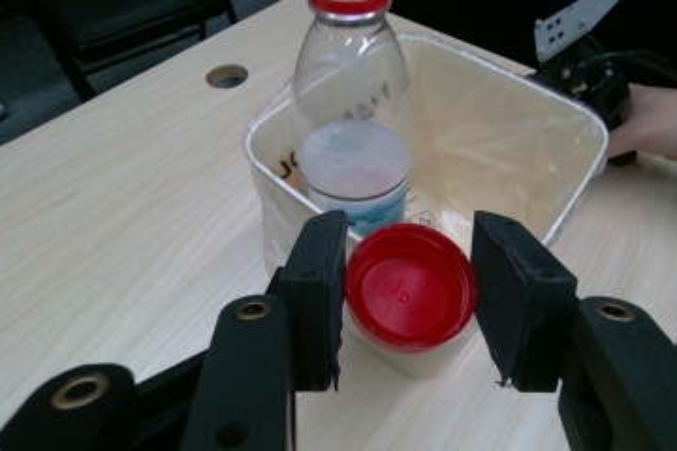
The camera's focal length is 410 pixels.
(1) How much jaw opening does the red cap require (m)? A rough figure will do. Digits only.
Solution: 0.03
